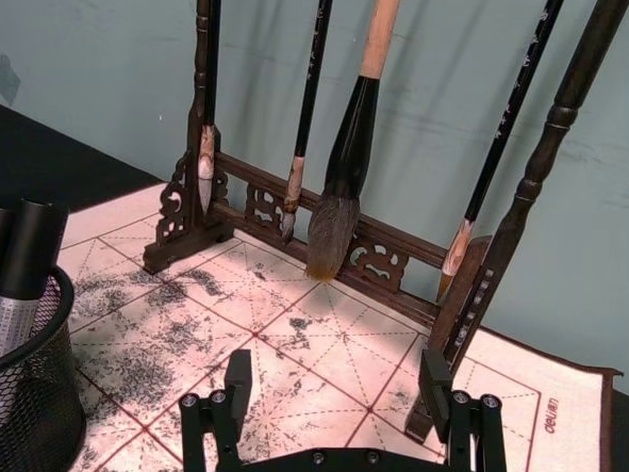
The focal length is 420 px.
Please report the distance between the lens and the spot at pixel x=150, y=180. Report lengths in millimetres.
519

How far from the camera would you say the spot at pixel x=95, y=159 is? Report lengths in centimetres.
54.9

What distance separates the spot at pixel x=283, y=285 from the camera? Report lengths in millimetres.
382

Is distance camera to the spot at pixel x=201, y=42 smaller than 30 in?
yes

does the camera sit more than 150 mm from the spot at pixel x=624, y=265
yes

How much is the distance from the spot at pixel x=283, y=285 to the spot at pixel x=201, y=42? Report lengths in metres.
0.209

